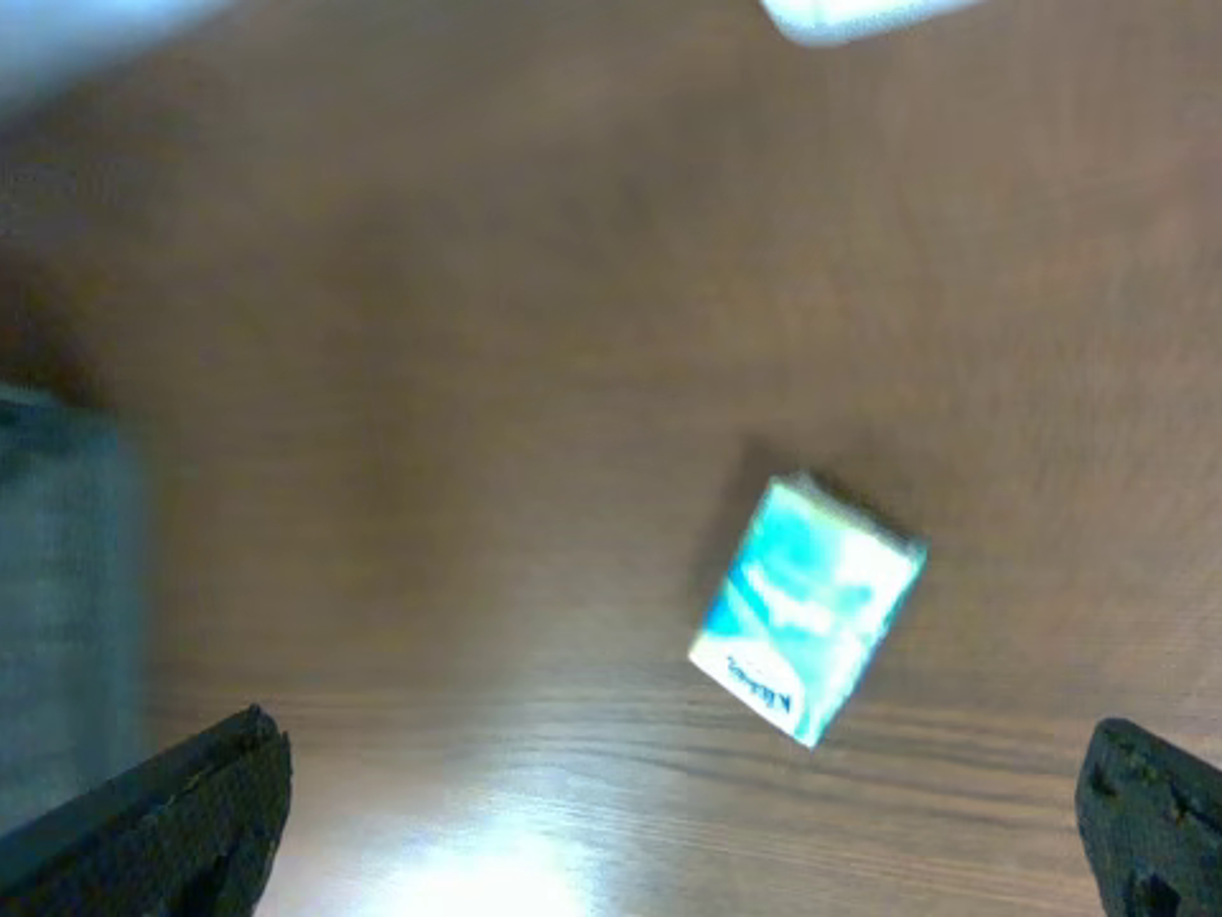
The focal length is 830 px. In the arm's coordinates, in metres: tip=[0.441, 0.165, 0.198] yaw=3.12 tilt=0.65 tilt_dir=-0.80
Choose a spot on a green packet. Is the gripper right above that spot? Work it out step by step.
Green packet: at (826, 571)
Spot straight below the gripper: (973, 569)
Offset right in the image ~ -0.040 m
Offset up in the image ~ -0.001 m
Image right, in the arm's axes = (cos(yaw), sin(yaw)) = (cos(3.12), sin(3.12)) = (-1.000, 0.022)
Image up, in the arm's axes = (-sin(yaw), cos(yaw)) = (-0.022, -1.000)
Move = offset right * image right + offset up * image up = -0.040 * (-1.000, 0.022) + (-0.001) * (-0.022, -1.000) = (0.040, 0.000) m
Goal = tip + move = (0.441, 0.165) + (0.040, 0.000) = (0.481, 0.165) m
Length of the move = sqrt(0.040**2 + 0.000**2) = 0.040 m
Lined up (within 0.02 m)? 0.040 >= 0.02, so no
